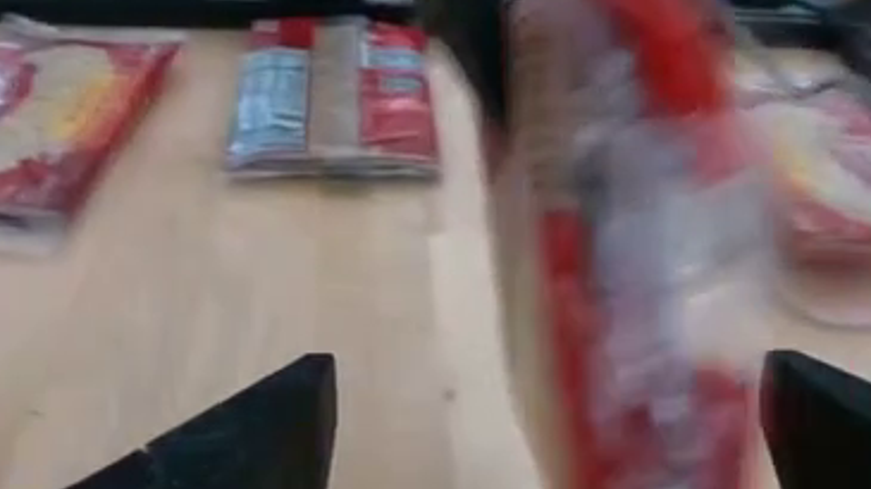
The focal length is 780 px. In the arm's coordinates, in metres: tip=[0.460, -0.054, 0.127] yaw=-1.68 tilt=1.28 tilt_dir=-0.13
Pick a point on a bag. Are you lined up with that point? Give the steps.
Bag: at (633, 270)
Spot straight below the gripper: (547, 380)
Offset right in the picture ≈ 0.010 m
Offset up in the picture ≈ 0.006 m
Picture right, in the arm's axes = (cos(yaw), sin(yaw)) = (cos(-1.68), sin(-1.68)) = (-0.109, -0.994)
Picture up, in the arm's axes = (-sin(yaw), cos(yaw)) = (0.994, -0.109)
Move = offset right × picture right + offset up × picture up = 0.010 × (-0.109, -0.994) + 0.006 × (0.994, -0.109) = (0.005, -0.011) m
New position = tip + move = (0.460, -0.054) + (0.005, -0.011) = (0.465, -0.065) m
Distance to move = √(0.005² + (-0.011)²) = 0.012 m
Lined up (within 0.02 m)? 0.012 < 0.02, so yes
